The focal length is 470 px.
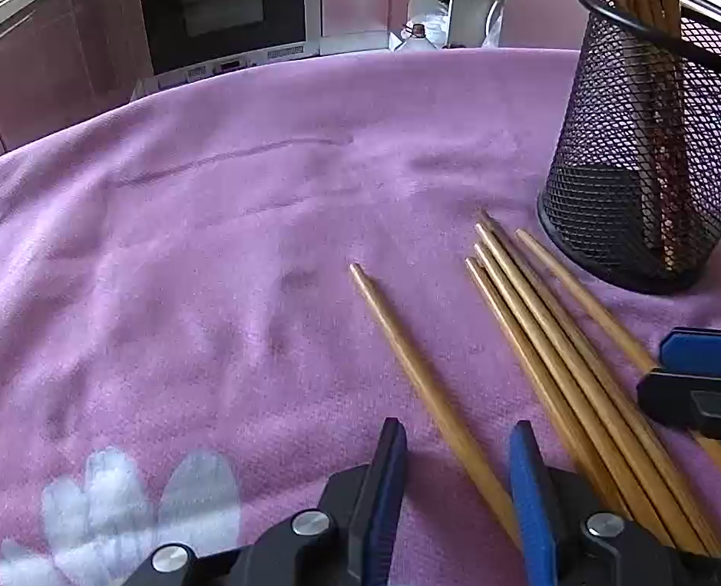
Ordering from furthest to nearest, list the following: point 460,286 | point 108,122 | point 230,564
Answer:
1. point 108,122
2. point 460,286
3. point 230,564

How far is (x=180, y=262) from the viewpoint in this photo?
0.572ft

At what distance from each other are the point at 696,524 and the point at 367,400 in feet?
0.333

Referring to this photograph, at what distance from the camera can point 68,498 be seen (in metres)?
0.114

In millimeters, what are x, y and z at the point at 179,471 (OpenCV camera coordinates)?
(-53, 49, 121)

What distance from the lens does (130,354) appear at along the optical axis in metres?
0.147

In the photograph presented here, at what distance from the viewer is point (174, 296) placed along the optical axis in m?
0.164

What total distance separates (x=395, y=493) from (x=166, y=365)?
0.283ft

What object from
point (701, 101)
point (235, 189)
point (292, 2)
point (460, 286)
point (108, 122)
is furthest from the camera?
point (292, 2)

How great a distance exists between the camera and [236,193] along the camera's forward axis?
0.200 metres

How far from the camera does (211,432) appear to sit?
128mm

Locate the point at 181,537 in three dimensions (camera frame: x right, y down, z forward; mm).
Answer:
(-51, 63, 108)

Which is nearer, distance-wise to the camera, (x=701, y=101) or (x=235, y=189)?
(x=701, y=101)

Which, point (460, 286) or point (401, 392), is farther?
point (460, 286)

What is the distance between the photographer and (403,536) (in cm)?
10.7

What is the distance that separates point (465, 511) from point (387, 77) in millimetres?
233

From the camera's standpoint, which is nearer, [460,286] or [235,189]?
[460,286]

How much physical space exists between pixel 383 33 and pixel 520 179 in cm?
229.4

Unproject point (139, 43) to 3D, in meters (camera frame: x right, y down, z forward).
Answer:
(-1.071, -1.128, 1.785)

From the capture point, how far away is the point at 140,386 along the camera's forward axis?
0.139 metres

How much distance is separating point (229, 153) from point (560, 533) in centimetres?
21.1

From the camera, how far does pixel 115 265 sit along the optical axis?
0.176 metres

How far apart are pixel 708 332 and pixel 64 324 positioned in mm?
229
